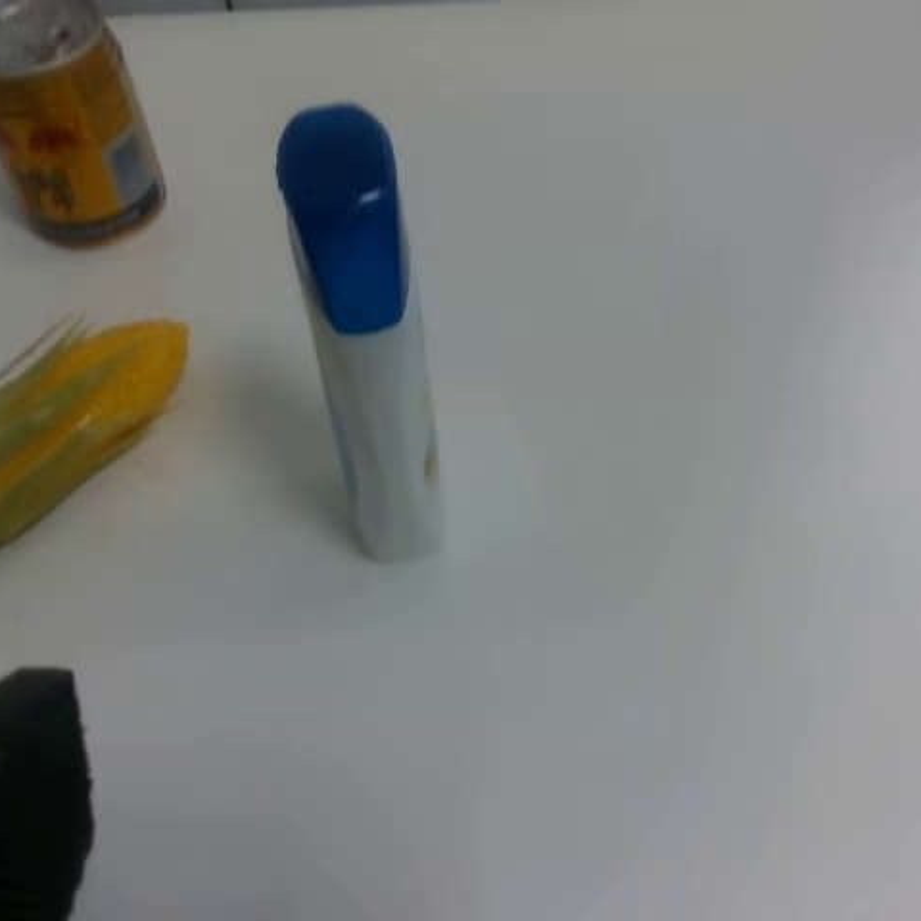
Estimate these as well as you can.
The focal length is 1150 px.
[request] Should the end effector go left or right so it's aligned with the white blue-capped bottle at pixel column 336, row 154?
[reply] left
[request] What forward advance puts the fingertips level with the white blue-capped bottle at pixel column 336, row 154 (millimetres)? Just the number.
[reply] 225
